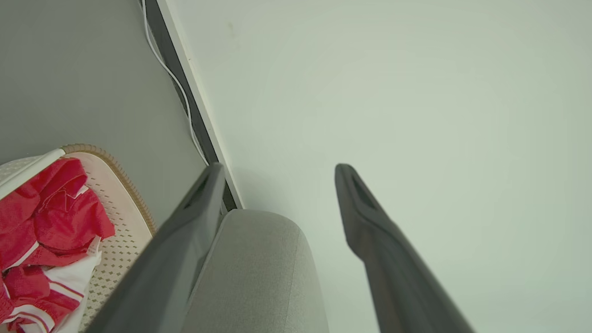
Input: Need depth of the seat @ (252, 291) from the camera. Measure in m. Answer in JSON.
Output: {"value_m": 0.543}
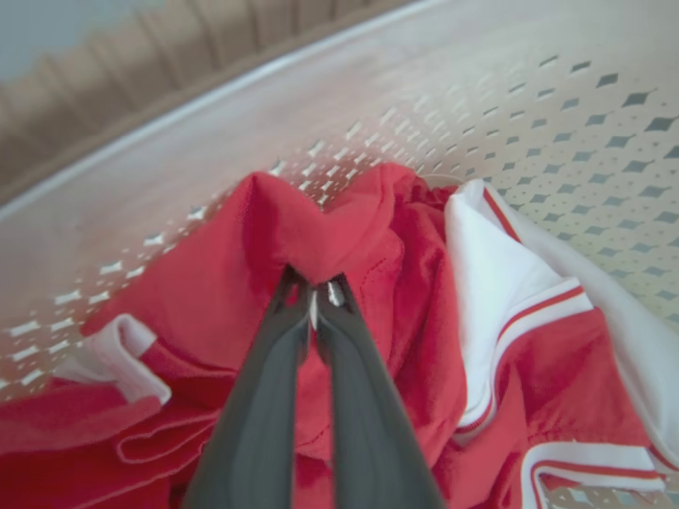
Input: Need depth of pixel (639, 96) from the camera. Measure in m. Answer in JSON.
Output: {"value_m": 0.112}
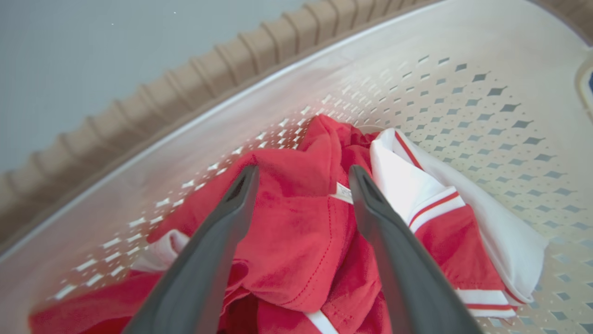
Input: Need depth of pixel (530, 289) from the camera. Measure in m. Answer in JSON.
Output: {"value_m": 0.121}
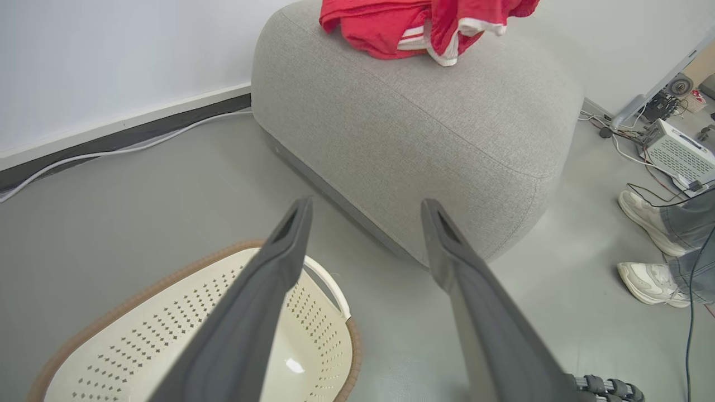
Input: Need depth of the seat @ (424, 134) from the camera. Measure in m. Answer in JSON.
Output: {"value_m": 0.335}
